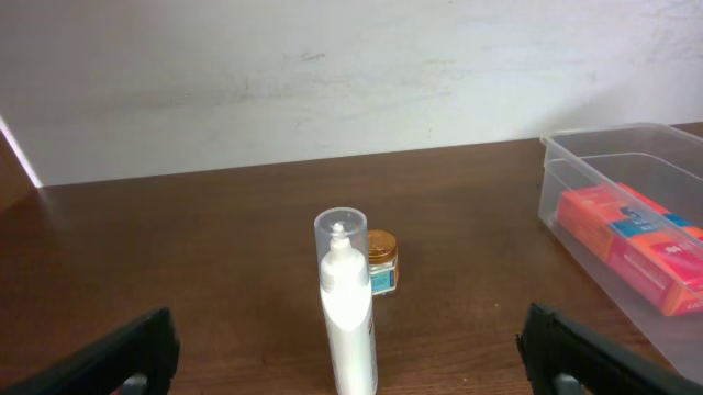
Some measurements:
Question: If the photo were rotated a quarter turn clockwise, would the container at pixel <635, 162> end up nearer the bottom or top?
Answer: bottom

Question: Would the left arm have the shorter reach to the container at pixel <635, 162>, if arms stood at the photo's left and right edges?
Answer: no

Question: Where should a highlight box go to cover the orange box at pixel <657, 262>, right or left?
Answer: right

